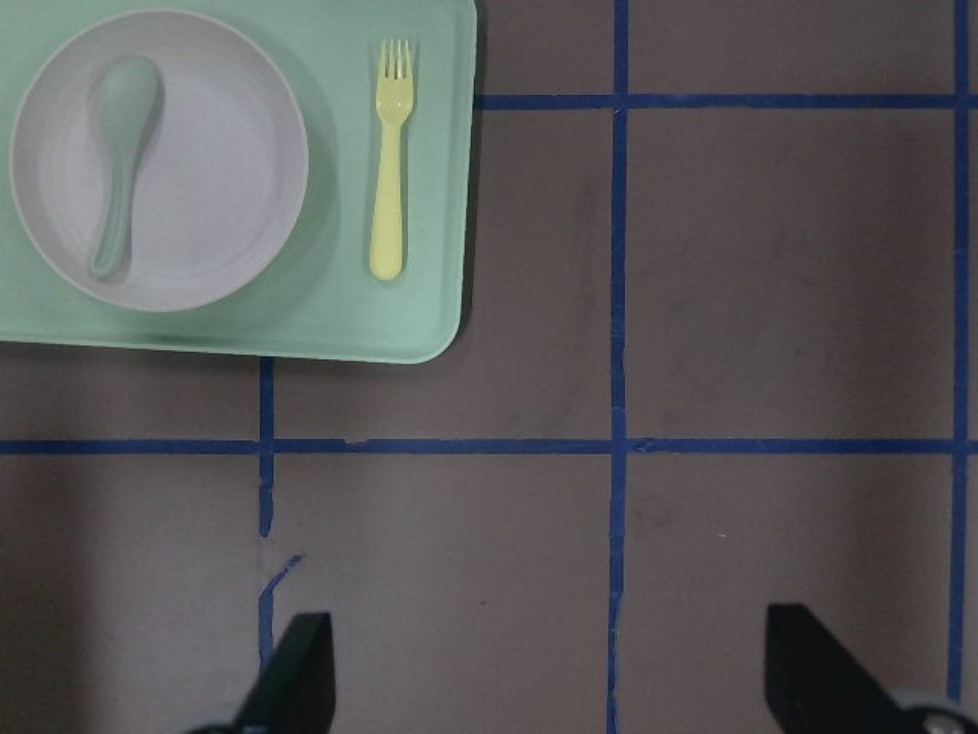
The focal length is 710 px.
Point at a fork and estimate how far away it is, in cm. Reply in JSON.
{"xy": [395, 77], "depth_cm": 48.3}
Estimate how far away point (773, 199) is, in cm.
48.6
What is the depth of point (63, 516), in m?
0.49
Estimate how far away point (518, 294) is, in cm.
48.9
